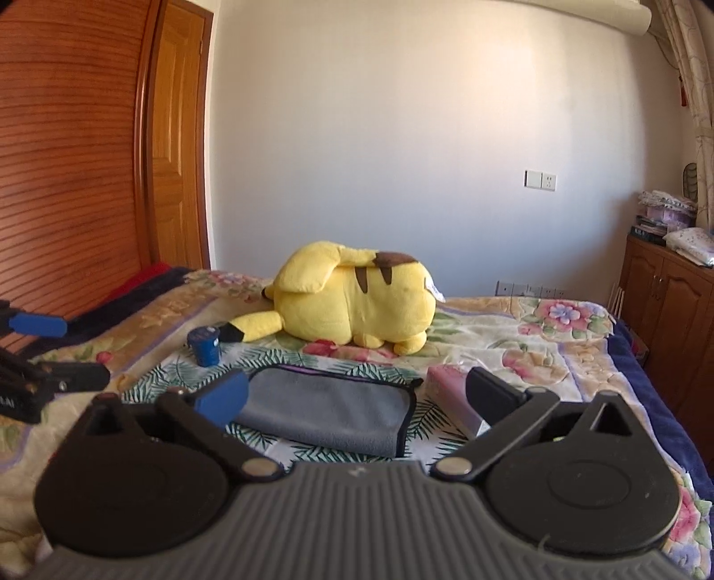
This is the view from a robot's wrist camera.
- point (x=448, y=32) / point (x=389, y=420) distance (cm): 179.2
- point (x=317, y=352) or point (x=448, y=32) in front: point (x=317, y=352)
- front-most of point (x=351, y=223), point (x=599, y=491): point (x=599, y=491)
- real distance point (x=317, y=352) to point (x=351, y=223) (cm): 115.6
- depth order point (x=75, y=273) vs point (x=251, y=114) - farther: point (x=251, y=114)
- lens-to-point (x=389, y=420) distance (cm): 47.6
